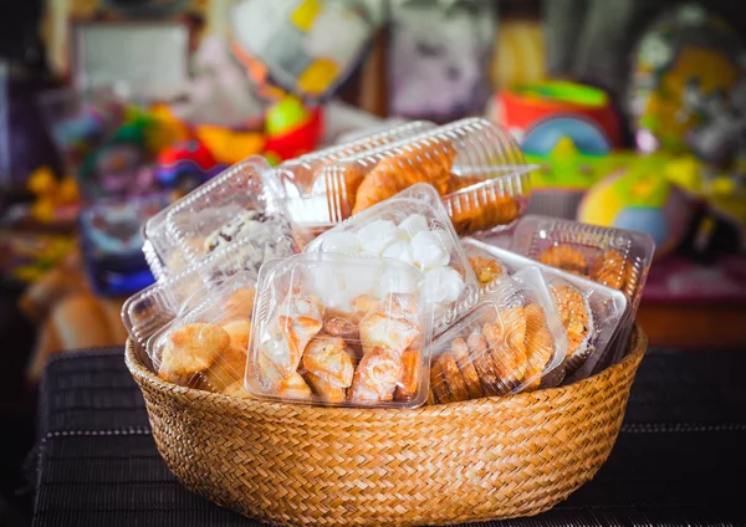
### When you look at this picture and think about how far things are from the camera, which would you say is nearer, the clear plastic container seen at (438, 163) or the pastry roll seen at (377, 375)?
Looks like the pastry roll.

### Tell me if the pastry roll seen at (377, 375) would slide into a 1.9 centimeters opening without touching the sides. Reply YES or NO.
NO.

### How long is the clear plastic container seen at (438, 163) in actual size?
Best guess, 20.0 centimeters.

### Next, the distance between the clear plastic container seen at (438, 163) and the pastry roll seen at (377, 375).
Approximately 27.1 centimeters.

